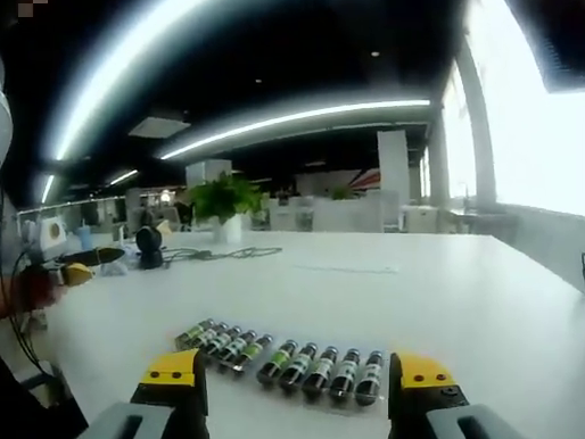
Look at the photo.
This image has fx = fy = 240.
(1) Tell me the distance from the viewpoint to pixel x=463, y=79. Measure in cm. Roughly is fine. Answer in JSON.
Solution: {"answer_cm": 176}
(2) Tell me the distance from the viewpoint to pixel x=398, y=411. Measure in cm. Roughly is fine. Answer in JSON.
Solution: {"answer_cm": 6}
(3) Tell me the distance from the viewpoint to pixel x=462, y=334. Measure in cm. Roughly is fine. Answer in JSON.
Solution: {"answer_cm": 23}
(4) Tell me the distance from the viewpoint to pixel x=353, y=138. Measure in cm. Roughly is fine. Answer in JSON.
Solution: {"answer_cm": 533}
(5) Tell me the distance from the viewpoint to pixel x=171, y=402. Measure in cm. Roughly is fine. Answer in JSON.
Solution: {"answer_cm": 6}
(6) Tell me the distance from the viewpoint to pixel x=220, y=160. Measure in cm. Roughly is fine. Answer in JSON.
Solution: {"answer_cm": 590}
(7) Determine the distance from pixel x=398, y=411 to pixel x=353, y=138. Measure in cm. Roughly is fine. Answer in JSON.
Solution: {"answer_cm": 580}
